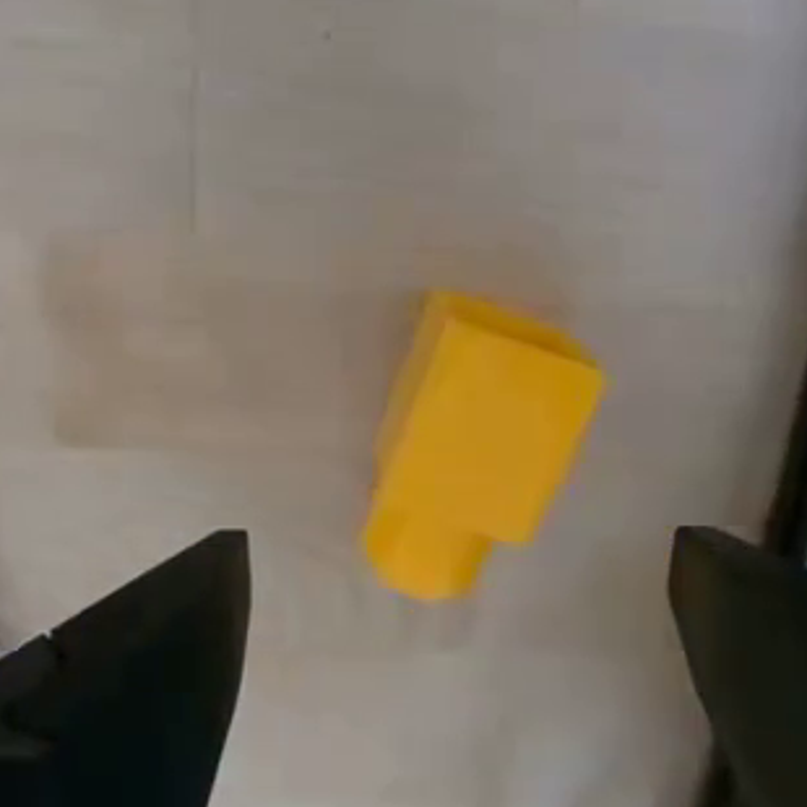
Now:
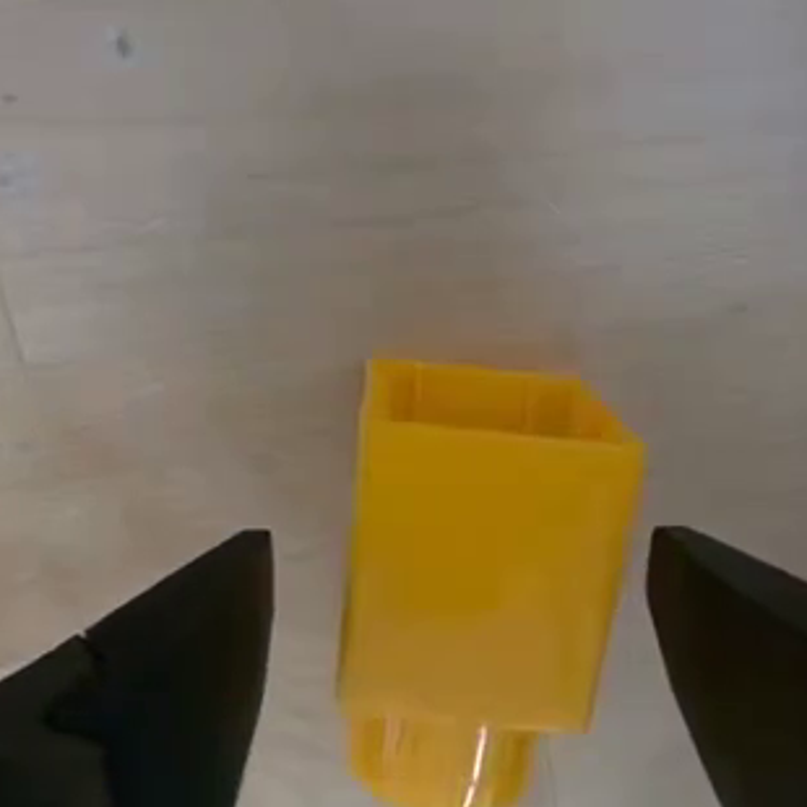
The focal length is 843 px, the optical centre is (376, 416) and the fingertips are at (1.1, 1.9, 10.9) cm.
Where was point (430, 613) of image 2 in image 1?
[455, 445]
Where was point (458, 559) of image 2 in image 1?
[480, 415]
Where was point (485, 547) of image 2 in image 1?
[499, 410]
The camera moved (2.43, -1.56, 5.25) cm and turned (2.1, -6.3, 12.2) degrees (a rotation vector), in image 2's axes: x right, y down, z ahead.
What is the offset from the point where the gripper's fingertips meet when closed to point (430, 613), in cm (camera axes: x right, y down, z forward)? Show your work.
Same point in image 1: (455, 445)
Lens distortion: small
Without the rotation = (455, 445) rotated by (-2.1, 6.3, -12.2) degrees = (557, 449)
Parallax in y = 449 − 613 = -164 px
Pixels from centre = 449 − 416 = 33 px
Depth = (focal length × move down − pixels from centre × move ahead) ÷ parallax = (843 × (-1.56) − 33 × 5.25) ÷ (-164) = (-1315.08 − 173.25) ÷ (-164) = -1488.33 ÷ (-164) = 9.1 cm
Right of the camera = (x − centre x) × depth ÷ focal length = (430 − 376) × 9.1 ÷ 843 = 0.6 cm
Down from the camera = (y − centre y) × depth ÷ focal length = (613 − 416) × 9.1 ÷ 843 = 2.1 cm
Offset = (right, down, depth) − fingertips = (0.6, 2.1, 9.1) − (1.1, 1.9, 10.9) = (-0.5, 0.2, -1.8) cm
Between the fingers? yes
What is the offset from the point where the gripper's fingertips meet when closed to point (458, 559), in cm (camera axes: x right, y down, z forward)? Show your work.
Same point in image 1: (480, 415)
Lens distortion: small
Without the rotation = (480, 415) rotated by (-2.1, 6.3, -12.2) degrees = (576, 414)
Parallax in y = 414 − 559 = -145 px
Pixels from centre = 414 − 416 = -2 px
Depth = (focal length × move down − pixels from centre × move ahead) ÷ parallax = (843 × (-1.56) − (-2) × 5.25) ÷ (-145) = (-1315.08 − (-10.5)) ÷ (-145) = -1304.58 ÷ (-145) = 9.0 cm
Right of the camera = (x − centre x) × depth ÷ focal length = (458 − 376) × 9.0 ÷ 843 = 0.9 cm
Down from the camera = (y − centre y) × depth ÷ focal length = (559 − 416) × 9.0 ÷ 843 = 1.5 cm
Offset = (right, down, depth) − fingertips = (0.9, 1.5, 9.0) − (1.1, 1.9, 10.9) = (-0.2, -0.4, -1.9) cm
Between the fingers? yes
